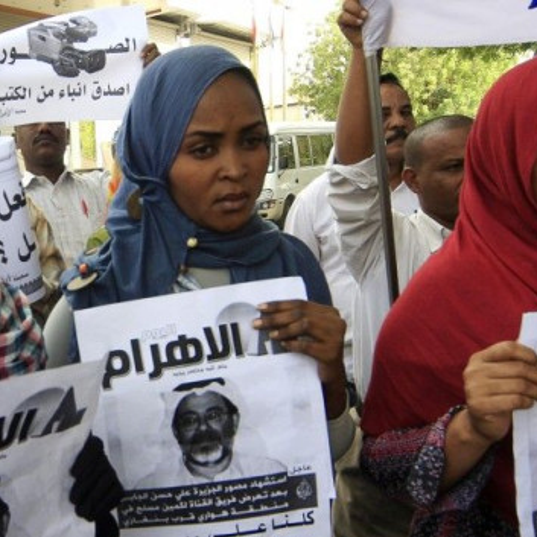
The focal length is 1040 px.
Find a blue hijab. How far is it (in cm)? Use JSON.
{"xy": [160, 216], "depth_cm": 135.6}
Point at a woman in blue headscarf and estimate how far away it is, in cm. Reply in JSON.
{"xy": [190, 253], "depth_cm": 136.4}
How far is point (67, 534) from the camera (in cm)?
114.3
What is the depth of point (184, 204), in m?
1.35
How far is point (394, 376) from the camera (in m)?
1.35
